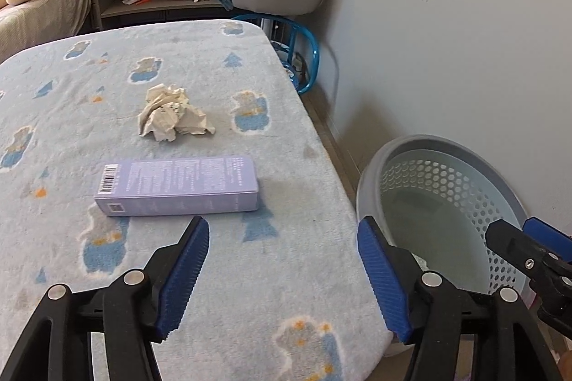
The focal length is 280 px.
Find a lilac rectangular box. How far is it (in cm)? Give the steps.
Position in the image: (178, 186)
Edges: (175, 159), (177, 215)
Size in the image = √((177 − 175)² + (215 − 159)²) = 56 px
True size ≈ 5.0 cm
Depth = focal length × true size / size in the image = 280 × 5.0 / 56 = 25.0 cm
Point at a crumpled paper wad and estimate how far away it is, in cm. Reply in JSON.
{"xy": [172, 117], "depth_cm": 28.9}
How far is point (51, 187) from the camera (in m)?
0.231
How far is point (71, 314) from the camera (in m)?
0.056
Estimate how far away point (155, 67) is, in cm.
41.2
